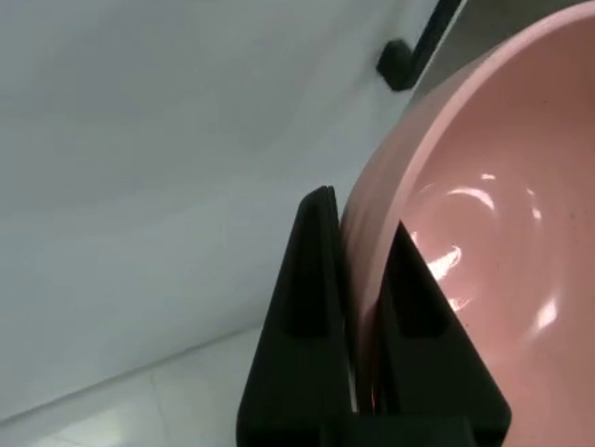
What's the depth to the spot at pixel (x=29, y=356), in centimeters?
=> Close to 37.1 cm.
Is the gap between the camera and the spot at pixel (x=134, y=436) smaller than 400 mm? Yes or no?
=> No.
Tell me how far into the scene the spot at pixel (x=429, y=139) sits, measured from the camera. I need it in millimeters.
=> 81 mm from the camera.
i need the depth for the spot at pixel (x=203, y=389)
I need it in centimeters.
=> Approximately 66.2 cm.
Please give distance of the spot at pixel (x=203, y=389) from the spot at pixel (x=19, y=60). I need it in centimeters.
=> Somewhere around 59.2 cm.
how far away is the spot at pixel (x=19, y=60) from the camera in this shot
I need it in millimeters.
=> 157 mm from the camera.
